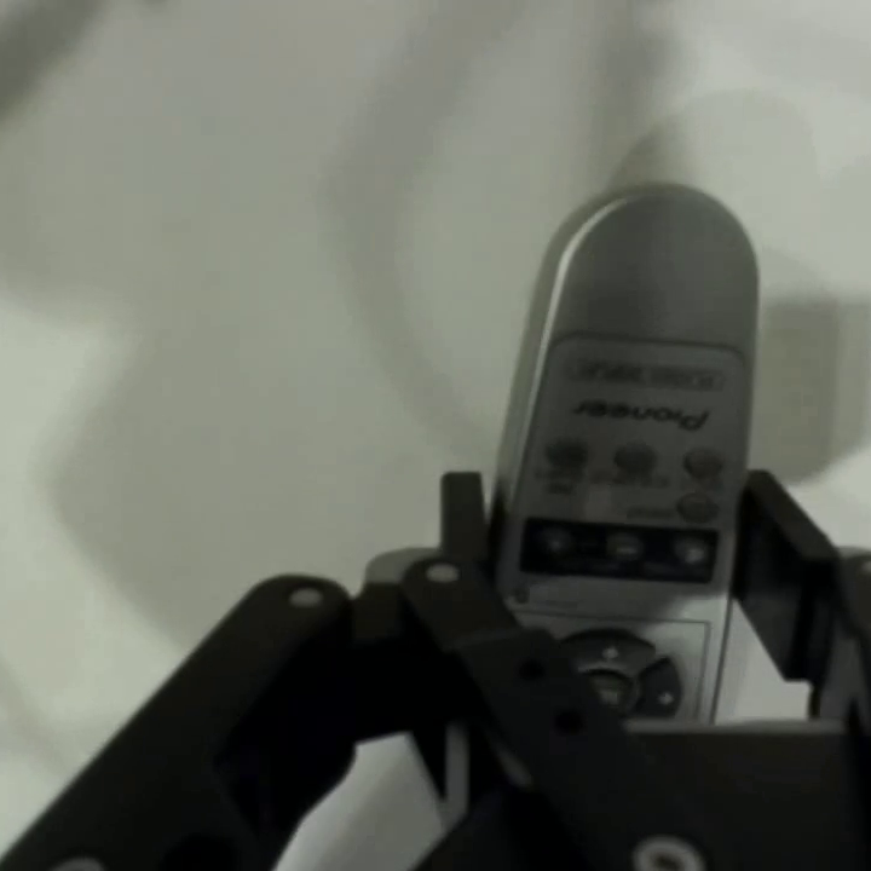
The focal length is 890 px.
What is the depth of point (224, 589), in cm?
19.0
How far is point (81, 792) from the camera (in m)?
0.09
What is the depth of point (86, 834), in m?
0.08
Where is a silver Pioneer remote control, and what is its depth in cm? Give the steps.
Position in the image: (629, 403)
Endpoints: (503, 439), (746, 467)
Apparent size = √((746 - 503)² + (467 - 439)²) = 245 px
Real size ≈ 4.1 cm
Depth = focal length · real size / apparent size = 890 · 4.1 / 245 = 14.9 cm
